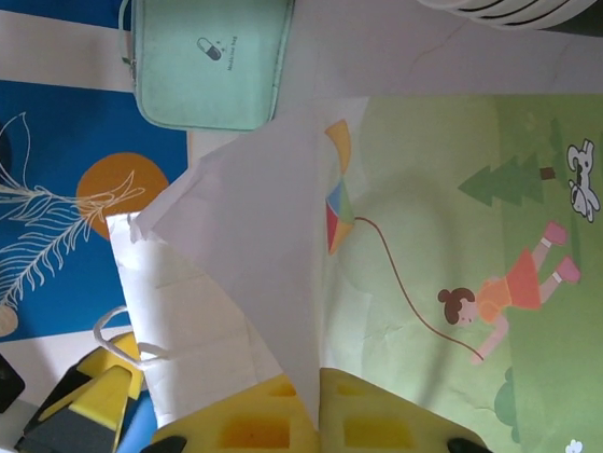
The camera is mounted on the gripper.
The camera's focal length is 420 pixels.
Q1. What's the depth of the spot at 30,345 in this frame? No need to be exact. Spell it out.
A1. Sixty-nine centimetres

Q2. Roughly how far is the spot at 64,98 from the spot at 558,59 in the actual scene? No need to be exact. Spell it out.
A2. Seventy-two centimetres

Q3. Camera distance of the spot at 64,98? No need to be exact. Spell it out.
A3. Seventy-one centimetres

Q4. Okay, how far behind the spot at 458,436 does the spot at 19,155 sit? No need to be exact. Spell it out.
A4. Sixty-two centimetres

